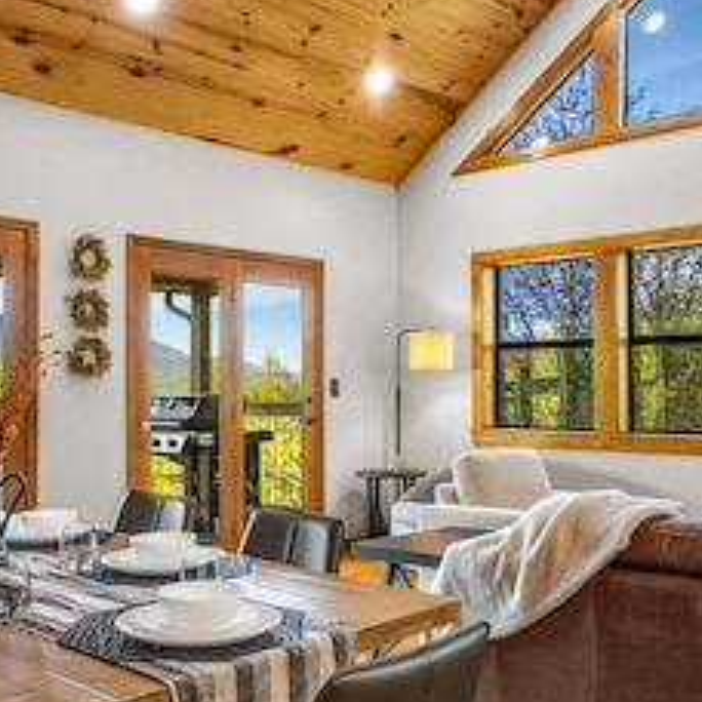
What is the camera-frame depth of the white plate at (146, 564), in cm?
208.0
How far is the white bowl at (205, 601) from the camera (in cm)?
161.7
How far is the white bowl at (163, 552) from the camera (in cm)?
215.6
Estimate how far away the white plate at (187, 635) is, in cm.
160.5
